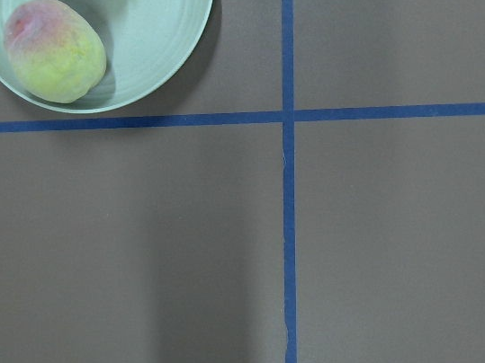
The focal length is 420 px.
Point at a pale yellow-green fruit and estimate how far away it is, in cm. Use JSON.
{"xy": [57, 53], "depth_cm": 31.6}
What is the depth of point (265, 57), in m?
0.369
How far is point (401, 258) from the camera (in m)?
0.355
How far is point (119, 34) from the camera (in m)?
0.380
